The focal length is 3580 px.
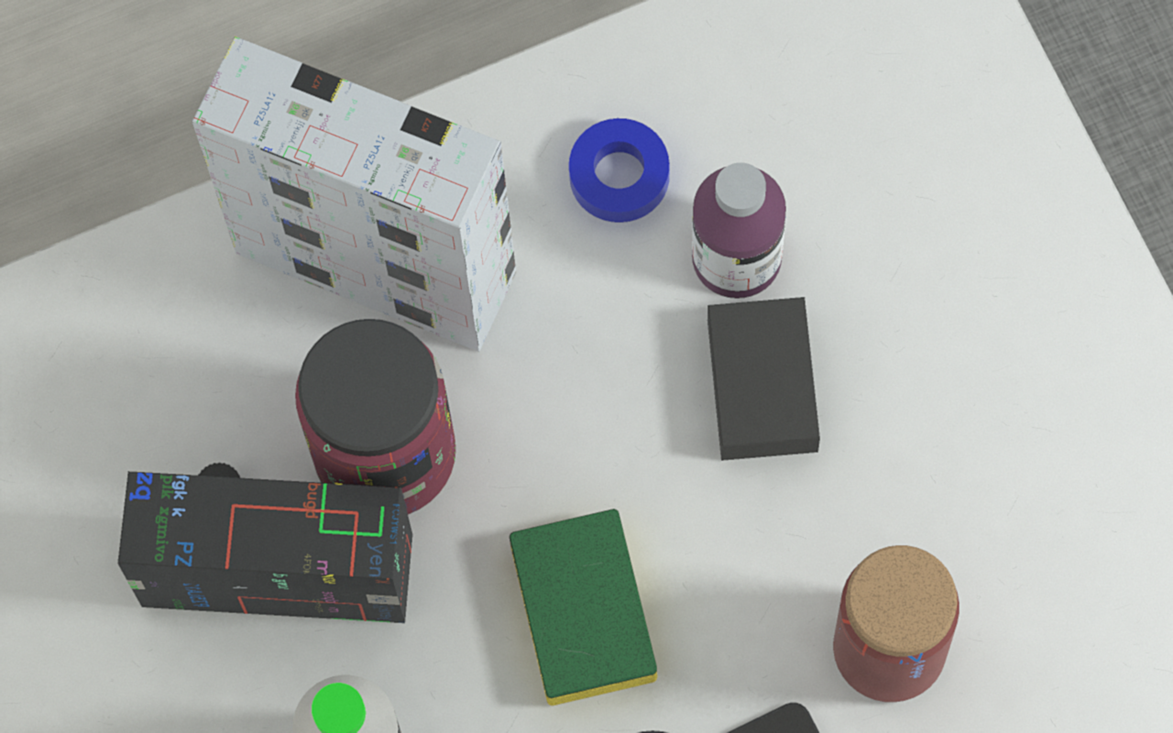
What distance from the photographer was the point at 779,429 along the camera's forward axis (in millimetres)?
2196

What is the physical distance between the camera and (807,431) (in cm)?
219.5

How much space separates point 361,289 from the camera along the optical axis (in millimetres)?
2228

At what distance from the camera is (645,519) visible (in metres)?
2.211

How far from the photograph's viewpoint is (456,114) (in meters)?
2.299

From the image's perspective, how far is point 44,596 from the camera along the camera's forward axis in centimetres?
220.4

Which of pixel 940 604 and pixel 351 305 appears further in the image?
pixel 351 305

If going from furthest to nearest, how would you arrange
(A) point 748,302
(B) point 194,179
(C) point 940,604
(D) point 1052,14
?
(D) point 1052,14 > (B) point 194,179 > (A) point 748,302 > (C) point 940,604

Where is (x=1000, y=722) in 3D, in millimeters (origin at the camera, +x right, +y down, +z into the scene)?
(250, 215, 2167)

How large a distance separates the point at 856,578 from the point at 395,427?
282 mm

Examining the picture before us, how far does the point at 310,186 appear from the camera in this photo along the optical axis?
2.082 meters

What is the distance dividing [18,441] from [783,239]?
19.56 inches

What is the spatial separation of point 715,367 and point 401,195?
0.875 ft

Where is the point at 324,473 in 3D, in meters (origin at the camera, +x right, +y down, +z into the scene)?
(-0.158, 0.064, 2.161)

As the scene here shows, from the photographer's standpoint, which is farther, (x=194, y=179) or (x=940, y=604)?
(x=194, y=179)

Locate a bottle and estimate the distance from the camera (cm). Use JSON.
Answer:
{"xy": [738, 231], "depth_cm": 216.5}

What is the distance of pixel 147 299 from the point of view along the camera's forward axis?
2.264 m

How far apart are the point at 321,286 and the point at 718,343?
255 mm
